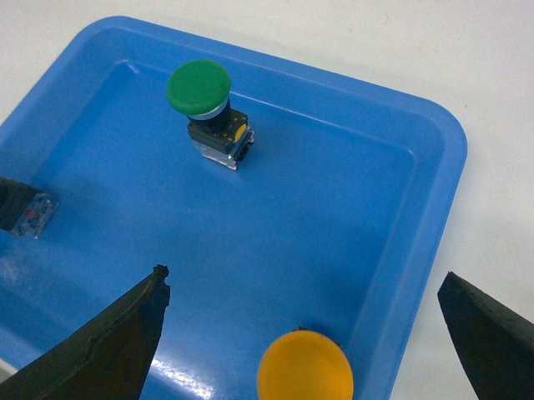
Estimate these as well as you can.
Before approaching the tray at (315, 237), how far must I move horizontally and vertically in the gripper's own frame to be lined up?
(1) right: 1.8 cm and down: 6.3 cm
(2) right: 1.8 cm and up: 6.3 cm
1
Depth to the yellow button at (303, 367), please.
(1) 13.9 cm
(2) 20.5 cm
1
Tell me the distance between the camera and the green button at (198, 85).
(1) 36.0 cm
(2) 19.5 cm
2
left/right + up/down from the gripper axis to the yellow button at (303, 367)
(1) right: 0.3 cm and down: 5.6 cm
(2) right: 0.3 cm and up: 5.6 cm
1
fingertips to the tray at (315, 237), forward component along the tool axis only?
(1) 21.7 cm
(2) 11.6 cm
2
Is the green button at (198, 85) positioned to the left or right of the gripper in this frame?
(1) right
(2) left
2
